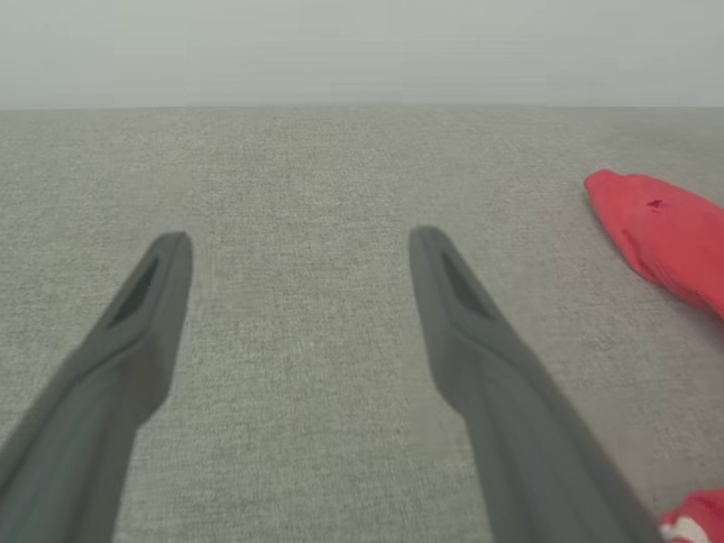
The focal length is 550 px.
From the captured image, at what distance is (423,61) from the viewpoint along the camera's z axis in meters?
0.596

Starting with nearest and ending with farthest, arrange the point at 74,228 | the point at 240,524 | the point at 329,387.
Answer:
the point at 240,524 < the point at 329,387 < the point at 74,228

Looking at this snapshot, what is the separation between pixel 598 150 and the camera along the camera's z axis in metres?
0.394

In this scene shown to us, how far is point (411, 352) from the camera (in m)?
0.239

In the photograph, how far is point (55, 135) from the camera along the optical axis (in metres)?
0.359

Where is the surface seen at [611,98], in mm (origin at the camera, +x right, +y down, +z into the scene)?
(310, -216, 680)

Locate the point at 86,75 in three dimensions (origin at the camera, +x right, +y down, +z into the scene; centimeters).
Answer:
(-28.6, -20.3, 53.3)

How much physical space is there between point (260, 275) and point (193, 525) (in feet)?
0.367

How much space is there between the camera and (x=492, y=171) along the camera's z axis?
0.354m

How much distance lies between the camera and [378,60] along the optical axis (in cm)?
58.4

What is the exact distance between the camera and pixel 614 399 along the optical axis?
23.5cm

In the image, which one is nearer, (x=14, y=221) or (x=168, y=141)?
(x=14, y=221)

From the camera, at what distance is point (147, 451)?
0.646 ft

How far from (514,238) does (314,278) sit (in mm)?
113

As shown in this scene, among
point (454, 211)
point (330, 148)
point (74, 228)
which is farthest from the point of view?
point (330, 148)

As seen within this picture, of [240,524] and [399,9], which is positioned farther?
[399,9]

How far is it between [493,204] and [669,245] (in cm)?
9.2

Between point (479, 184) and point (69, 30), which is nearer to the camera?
point (479, 184)

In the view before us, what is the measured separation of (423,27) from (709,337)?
43.2cm

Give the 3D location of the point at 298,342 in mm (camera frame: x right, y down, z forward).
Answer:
(-27, 30, 236)

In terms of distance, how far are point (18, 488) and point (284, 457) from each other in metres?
0.149

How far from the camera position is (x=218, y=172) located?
32.4cm

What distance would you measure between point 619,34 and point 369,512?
62.8 cm
